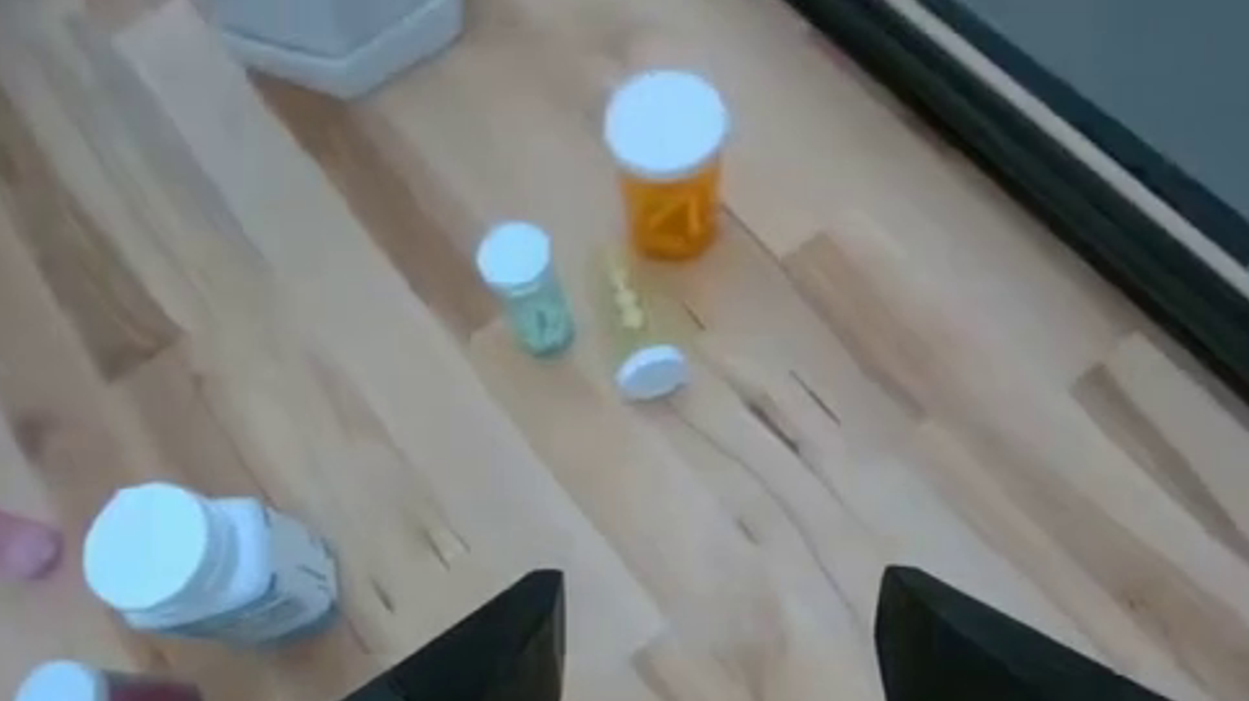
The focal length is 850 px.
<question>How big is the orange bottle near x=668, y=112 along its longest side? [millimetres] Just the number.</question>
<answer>72</answer>
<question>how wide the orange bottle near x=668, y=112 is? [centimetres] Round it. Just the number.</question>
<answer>4</answer>
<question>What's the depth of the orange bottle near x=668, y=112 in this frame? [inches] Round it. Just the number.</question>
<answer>12</answer>
